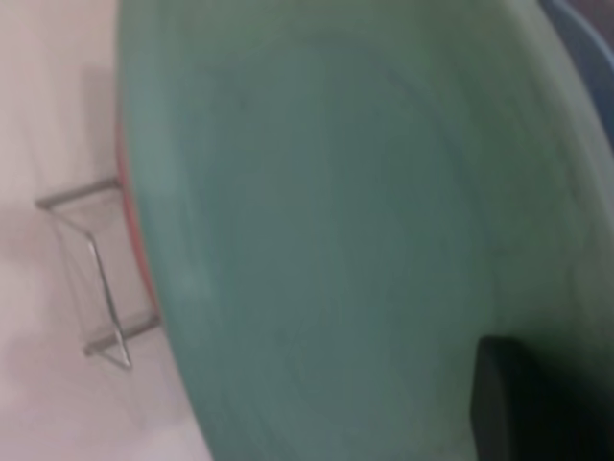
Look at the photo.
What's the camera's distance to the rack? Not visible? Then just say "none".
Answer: Around 34.0cm.
